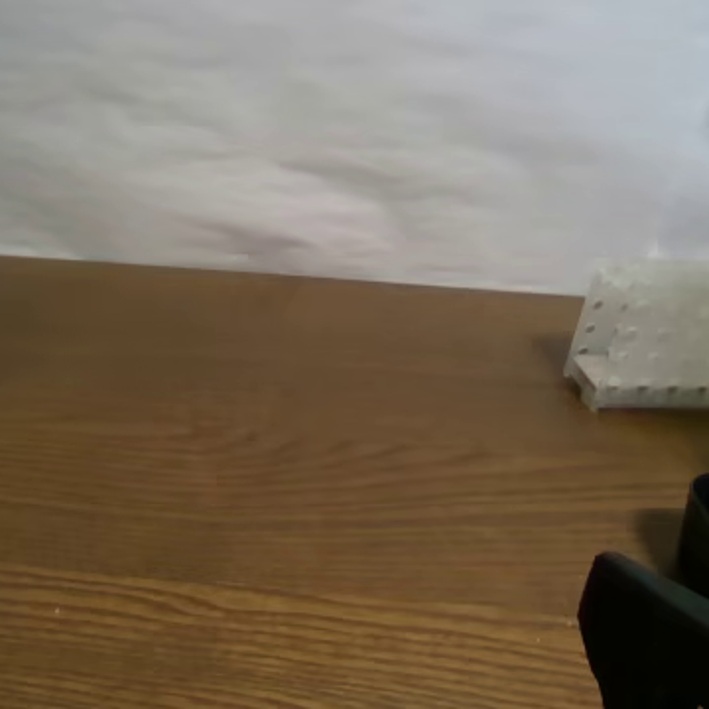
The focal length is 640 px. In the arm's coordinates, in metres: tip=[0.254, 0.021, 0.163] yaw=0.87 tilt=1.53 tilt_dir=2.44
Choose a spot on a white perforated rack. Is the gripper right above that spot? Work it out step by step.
White perforated rack: at (702, 335)
Going straight down, the gripper lands: below the image
Gap right in the image ≈ 0.276 m
Gap up in the image ≈ 0.326 m
Image right, in the arm's axes = (cos(yaw), sin(yaw)) = (cos(0.87), sin(0.87)) = (0.645, 0.764)
Image up, in the arm's axes = (-sin(yaw), cos(yaw)) = (-0.764, 0.645)
Move = gap right × image right + gap up × image up = 0.276 × (0.645, 0.764) + 0.326 × (-0.764, 0.645) = (-0.071, 0.421) m
New position = tip + move = (0.254, 0.021) + (-0.071, 0.421) = (0.183, 0.442) m
Length of the move = √((-0.071)² + 0.421²) = 0.427 m
Lined up (within 0.02 m)? 0.427 ≥ 0.02, so no
